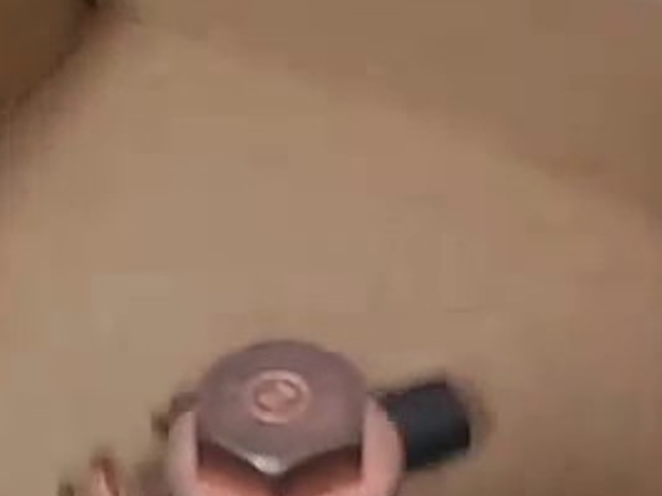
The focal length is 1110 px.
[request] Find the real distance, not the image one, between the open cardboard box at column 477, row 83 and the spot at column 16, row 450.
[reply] 0.13 m
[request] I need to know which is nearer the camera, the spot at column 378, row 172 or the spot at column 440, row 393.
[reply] The spot at column 440, row 393
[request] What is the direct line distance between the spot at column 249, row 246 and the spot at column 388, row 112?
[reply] 0.05 m
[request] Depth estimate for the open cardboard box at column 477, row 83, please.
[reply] 0.27 m
